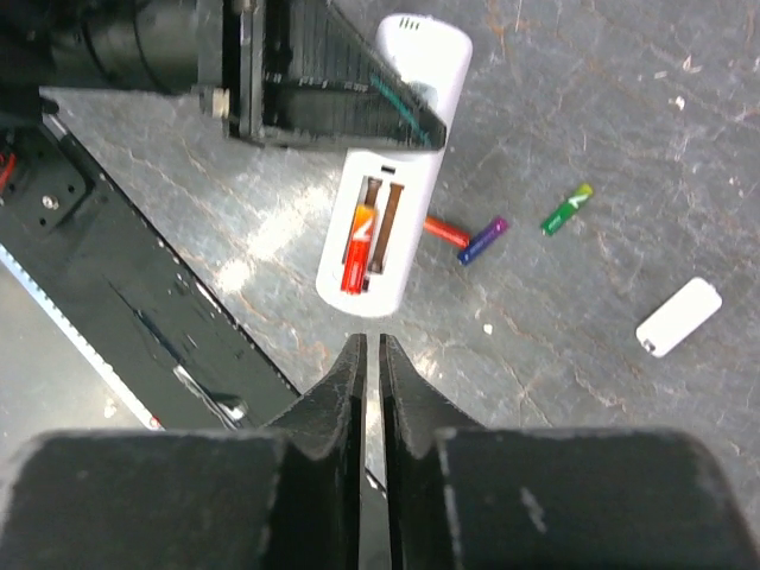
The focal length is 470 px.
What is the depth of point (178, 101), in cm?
36.9
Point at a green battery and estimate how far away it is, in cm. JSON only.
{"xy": [567, 208], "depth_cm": 32.5}
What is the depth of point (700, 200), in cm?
31.9
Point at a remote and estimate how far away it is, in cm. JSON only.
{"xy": [410, 71], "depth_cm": 20.7}
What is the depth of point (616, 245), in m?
0.331
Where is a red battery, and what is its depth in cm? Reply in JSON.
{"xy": [444, 229], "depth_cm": 34.0}
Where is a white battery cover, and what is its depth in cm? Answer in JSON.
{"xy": [678, 317], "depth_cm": 32.6}
